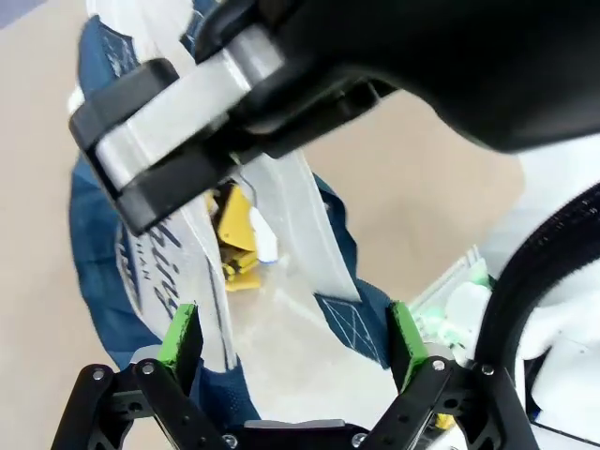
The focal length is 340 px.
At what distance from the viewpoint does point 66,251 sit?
0.995ft

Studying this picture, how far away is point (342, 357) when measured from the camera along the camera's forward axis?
0.463m

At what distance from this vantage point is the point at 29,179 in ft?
0.907

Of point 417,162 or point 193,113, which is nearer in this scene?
point 193,113

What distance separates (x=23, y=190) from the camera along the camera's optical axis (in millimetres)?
275

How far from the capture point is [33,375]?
29.0cm

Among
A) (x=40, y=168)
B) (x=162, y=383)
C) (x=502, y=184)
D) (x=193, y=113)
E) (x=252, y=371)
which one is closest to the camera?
(x=193, y=113)

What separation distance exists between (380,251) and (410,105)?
22.6 centimetres

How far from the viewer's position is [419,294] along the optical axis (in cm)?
51.0

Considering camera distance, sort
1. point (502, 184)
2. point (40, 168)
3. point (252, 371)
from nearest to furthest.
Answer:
1. point (40, 168)
2. point (252, 371)
3. point (502, 184)

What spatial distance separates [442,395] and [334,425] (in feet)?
0.119

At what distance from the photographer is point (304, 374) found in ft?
1.438

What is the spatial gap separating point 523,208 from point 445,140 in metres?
0.496

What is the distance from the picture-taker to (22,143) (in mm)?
267

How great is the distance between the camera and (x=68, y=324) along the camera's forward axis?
0.309 metres

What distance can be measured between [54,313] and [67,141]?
19.1 centimetres

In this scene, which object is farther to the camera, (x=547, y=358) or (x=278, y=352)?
(x=547, y=358)

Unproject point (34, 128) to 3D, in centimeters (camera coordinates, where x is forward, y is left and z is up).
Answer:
(27.1, 29.8, 12.4)

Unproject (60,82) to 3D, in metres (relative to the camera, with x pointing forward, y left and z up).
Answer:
(0.275, 0.273, 0.177)

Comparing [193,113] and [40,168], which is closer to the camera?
[193,113]

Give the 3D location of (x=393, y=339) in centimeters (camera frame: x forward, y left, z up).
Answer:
(12.6, -3.4, -3.8)

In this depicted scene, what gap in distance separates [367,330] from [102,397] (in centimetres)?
9.9

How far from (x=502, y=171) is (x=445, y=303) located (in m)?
0.335
